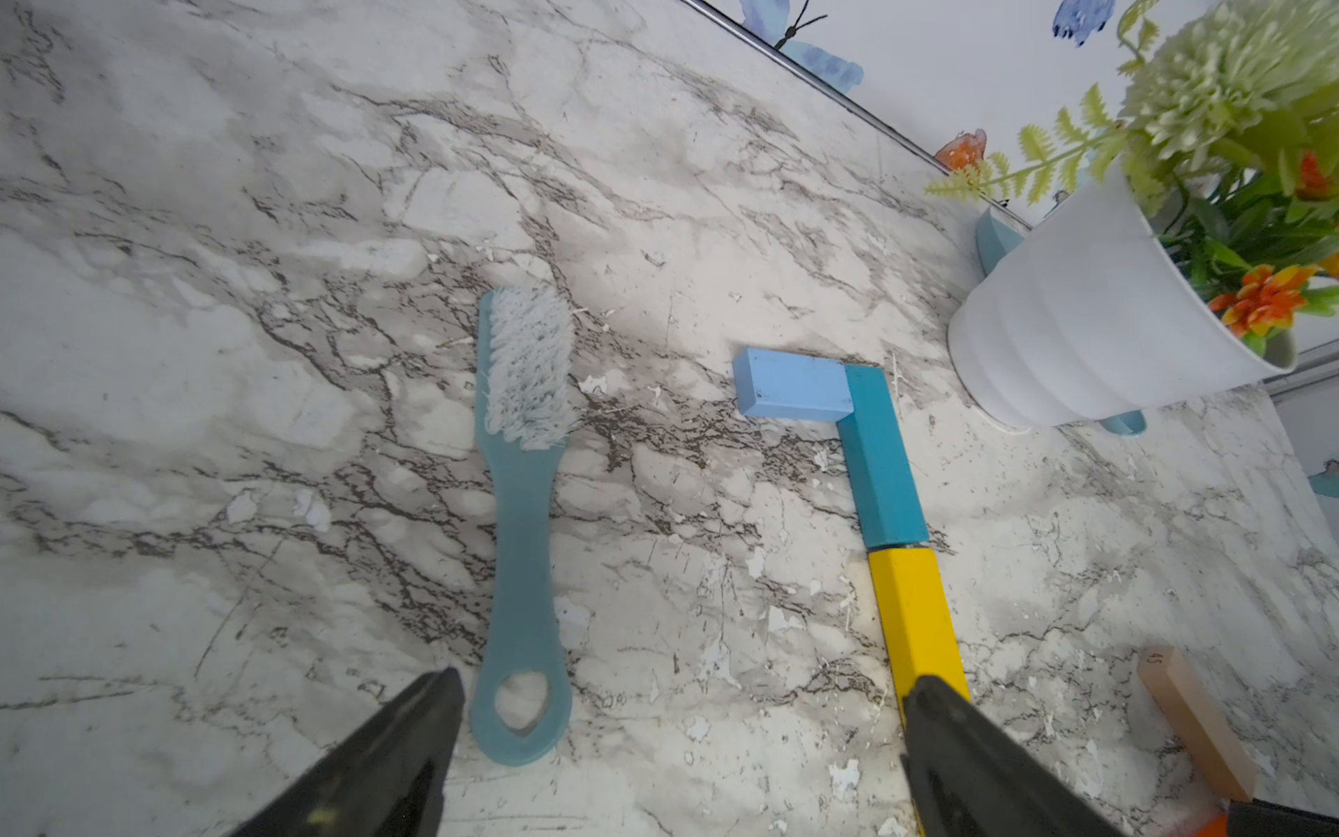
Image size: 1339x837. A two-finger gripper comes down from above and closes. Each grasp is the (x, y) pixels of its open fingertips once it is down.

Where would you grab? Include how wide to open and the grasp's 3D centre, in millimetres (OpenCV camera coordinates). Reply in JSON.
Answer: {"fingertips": [[433, 400], [597, 430]], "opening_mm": 62, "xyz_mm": [-61, -4, 185]}

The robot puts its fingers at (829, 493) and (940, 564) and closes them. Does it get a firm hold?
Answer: Yes

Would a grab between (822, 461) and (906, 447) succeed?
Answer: Yes

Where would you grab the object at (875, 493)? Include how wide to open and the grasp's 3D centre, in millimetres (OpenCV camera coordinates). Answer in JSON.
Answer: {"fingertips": [[832, 530], [922, 493]], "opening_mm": 70, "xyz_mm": [105, 40, 241]}

